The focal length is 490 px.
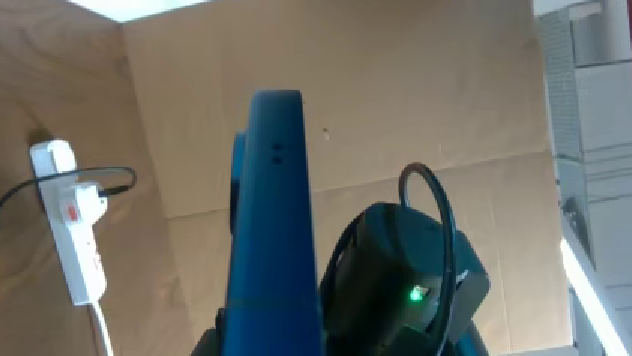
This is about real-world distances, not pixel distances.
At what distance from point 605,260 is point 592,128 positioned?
0.81m

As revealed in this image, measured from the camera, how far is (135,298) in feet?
2.50

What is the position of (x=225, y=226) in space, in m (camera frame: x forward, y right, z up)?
(0.997, -0.189, -0.099)

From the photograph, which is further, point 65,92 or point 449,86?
point 449,86

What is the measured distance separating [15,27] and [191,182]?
47.5 cm

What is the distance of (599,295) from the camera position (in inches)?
117.76

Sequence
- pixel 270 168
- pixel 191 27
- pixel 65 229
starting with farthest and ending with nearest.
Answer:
pixel 191 27, pixel 65 229, pixel 270 168

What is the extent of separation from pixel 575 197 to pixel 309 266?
11.382 ft

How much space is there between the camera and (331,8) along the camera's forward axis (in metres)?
0.91

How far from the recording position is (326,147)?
3.124ft

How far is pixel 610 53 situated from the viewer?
9.704ft

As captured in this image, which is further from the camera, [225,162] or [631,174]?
[631,174]

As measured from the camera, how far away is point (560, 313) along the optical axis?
101.1 cm

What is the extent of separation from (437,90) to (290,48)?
0.28m

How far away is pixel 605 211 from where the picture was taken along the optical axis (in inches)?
121.43

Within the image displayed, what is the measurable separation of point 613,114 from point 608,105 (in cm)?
5.9

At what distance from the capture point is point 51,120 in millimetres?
596

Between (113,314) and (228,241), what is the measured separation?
35.6 centimetres

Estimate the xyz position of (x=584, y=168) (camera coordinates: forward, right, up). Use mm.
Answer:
(3050, 1560, 52)

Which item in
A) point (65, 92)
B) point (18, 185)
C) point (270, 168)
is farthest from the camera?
point (65, 92)

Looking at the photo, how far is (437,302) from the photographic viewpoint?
24.7 centimetres

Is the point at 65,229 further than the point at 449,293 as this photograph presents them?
Yes

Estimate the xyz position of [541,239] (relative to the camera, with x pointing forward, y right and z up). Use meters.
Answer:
(0.987, 0.426, -0.118)
